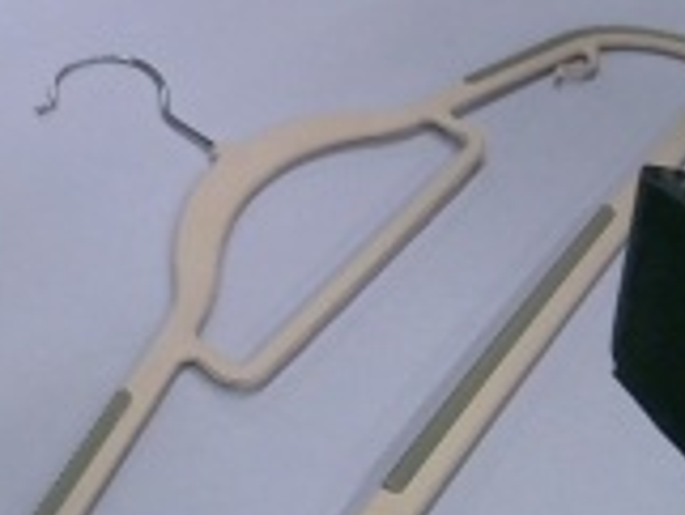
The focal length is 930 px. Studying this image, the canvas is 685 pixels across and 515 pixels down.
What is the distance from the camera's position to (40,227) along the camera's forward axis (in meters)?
0.310

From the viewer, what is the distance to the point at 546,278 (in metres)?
0.337

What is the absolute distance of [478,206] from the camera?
358 millimetres

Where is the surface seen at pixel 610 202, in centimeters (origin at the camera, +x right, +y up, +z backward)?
(9.7, 2.2, -37.0)

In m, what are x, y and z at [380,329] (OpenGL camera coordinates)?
(0.011, -0.023, -0.312)

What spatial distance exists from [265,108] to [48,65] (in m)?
0.092

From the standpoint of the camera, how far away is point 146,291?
0.303 meters

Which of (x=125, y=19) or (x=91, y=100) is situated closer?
(x=91, y=100)

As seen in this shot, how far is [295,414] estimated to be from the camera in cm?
28.5

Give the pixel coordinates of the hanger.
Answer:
(312, 210)

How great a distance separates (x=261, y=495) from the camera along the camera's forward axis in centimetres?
26.6

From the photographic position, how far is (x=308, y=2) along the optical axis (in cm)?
42.5

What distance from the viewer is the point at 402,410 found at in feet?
0.965

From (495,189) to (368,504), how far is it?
0.465ft

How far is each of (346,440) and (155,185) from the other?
0.116m

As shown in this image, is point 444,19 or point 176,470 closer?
point 176,470

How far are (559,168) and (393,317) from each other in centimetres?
10.6

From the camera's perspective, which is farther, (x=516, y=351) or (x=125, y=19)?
(x=125, y=19)
